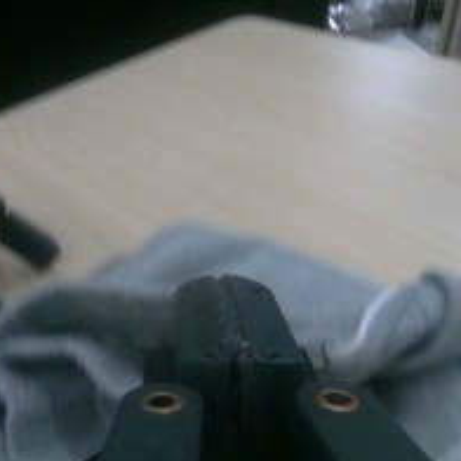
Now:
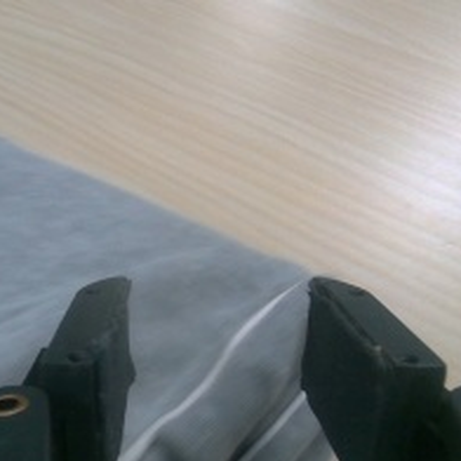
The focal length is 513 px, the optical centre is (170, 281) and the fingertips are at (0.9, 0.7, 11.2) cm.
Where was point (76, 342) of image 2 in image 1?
[393, 371]
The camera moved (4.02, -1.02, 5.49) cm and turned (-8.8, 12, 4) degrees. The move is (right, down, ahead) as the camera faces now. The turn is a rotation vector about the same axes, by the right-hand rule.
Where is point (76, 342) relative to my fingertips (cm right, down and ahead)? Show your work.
Same point in image 1: (393, 371)
Lens distortion: small
Without the rotation = (393, 371) rotated by (8.8, -12, -4) degrees = (275, 277)
Parallax in x = 275 - 76 = 199 px
Pixels from centre = 275 - 170 = 105 px
Depth = (focal length × move right - pixels from centre × move ahead) / parallax = (513 × 4.02 - 105 × 5.49) / 199 = (2062.26 - 576.45) / 199 = 1485.81 / 199 = 7.5 cm
Right of the camera = (x - centre x) × depth / focal length = (76 - 170) × 7.5 / 513 = -1.4 cm
Down from the camera = (y - centre y) × depth / focal length = (342 - 281) × 7.5 / 513 = 0.9 cm
Offset = (right, down, depth) - fingertips = (-1.4, 0.9, 7.5) - (0.9, 0.7, 11.2) = (-2.3, 0.2, -3.7) cm
Between the fingers? maybe
